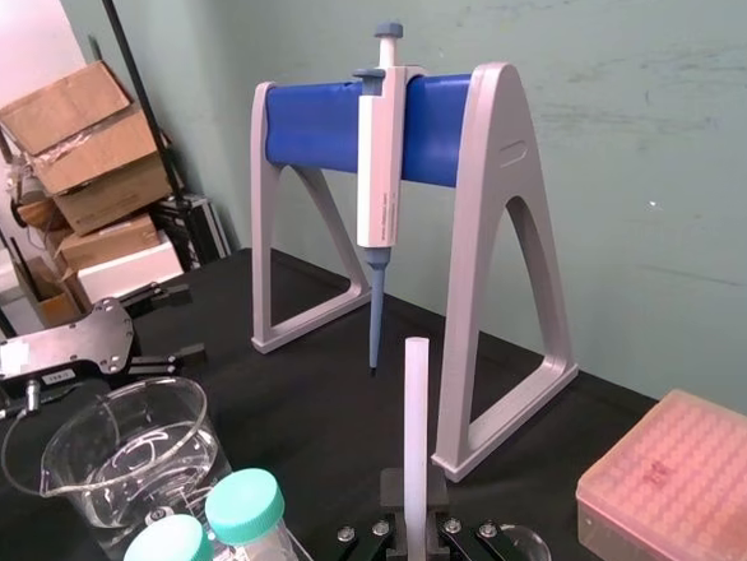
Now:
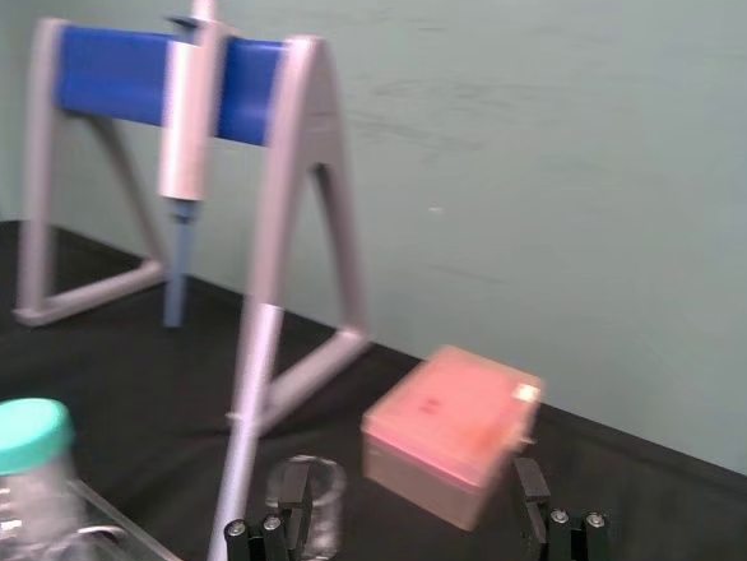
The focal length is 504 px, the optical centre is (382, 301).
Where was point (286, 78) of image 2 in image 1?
[475, 115]
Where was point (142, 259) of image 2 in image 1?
[347, 280]
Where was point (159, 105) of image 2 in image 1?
[351, 151]
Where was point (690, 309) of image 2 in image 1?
out of view
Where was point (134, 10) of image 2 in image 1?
[329, 42]
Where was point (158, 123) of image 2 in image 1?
[351, 169]
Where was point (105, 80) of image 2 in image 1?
[304, 133]
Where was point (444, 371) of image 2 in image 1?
[673, 426]
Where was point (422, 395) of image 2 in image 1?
[645, 458]
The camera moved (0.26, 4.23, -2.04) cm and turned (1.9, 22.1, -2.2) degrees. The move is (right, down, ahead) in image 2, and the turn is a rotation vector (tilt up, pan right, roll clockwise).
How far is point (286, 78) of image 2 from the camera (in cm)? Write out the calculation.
In image 1: (475, 115)
Lens distortion: small
With the camera's turn undone = (475, 115) rotated by (-1.9, -22.1, 2.2) degrees = (285, 134)
Parallax in y = 134 - 78 = 56 px
Pixels from centre = 134 - 301 = -167 px
Depth = (focal length · move down - pixels from centre · move ahead) / parallax = (504 · 4.23 - (-167) · (-2.04)) / 56 = (2131.92 - 340.68) / 56 = 1791.24 / 56 = 32.0 cm
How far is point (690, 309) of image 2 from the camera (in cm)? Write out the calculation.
In image 1: out of view, so can't triangulate
Estimated depth ≈ 60.6 cm
